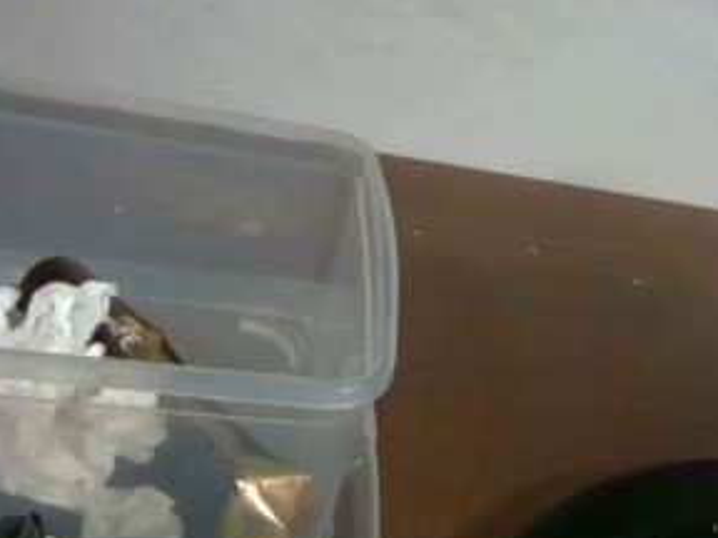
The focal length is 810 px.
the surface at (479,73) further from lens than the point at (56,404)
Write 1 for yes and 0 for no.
1
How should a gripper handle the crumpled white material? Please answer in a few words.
Pinch it gently from above.
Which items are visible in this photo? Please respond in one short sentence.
A clear plastic container holding crumpled white material and a brown and gold wrapper stands on a brown surface, with part of a dark curved object nearby.
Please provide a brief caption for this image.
Discarded items in a plastic container
